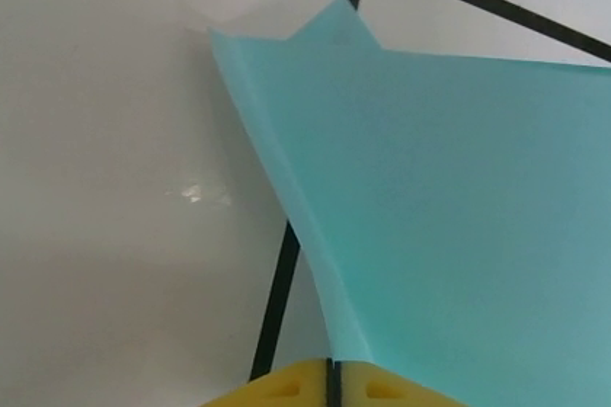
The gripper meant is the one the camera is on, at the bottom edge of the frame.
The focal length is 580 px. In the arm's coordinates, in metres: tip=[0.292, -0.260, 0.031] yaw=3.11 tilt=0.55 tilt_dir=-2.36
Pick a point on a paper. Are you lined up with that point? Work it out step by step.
Paper: at (518, 227)
Going straight down, the gripper lands at: (287, 343)
Gap right in the picture ~ 0.053 m
Gap up in the picture ~ 0.022 m
Picture right, in the arm's axes = (cos(yaw), sin(yaw)) = (cos(3.11), sin(3.11)) = (-1.000, 0.032)
Picture up, in the arm's axes = (-sin(yaw), cos(yaw)) = (-0.032, -1.000)
Move = gap right * picture right + gap up * picture up = 0.053 * (-1.000, 0.032) + 0.022 * (-0.032, -1.000) = (-0.054, -0.020) m
Goal = tip + move = (0.292, -0.260) + (-0.054, -0.020) = (0.238, -0.280) m
Length of the move = sqrt((-0.054)**2 + (-0.020)**2) = 0.058 m
Lined up (within 0.02 m)? 0.058 >= 0.02, so no
